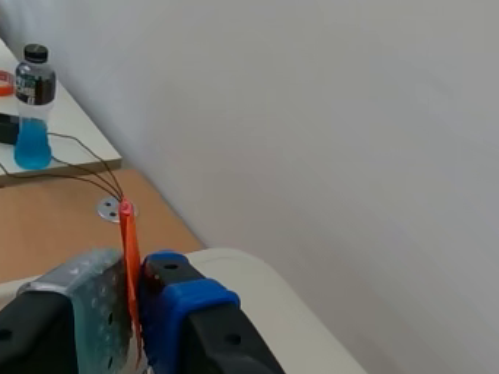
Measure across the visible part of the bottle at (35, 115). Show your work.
True span ≈ 22.2 cm
Edges: (35, 44), (35, 168)
Apparent span = 168 - 44 = 124 px
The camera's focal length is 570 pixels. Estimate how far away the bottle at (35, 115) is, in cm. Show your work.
Depth = focal length × true span / apparent span = 570 × 22.2 / 124 = 102.0 cm
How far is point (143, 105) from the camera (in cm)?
107.8
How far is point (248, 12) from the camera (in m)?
0.797
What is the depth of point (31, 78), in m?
0.940
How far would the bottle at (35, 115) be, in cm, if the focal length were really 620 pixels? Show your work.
Depth = focal length × true span / apparent span = 620 × 22.2 / 124 = 111.0 cm
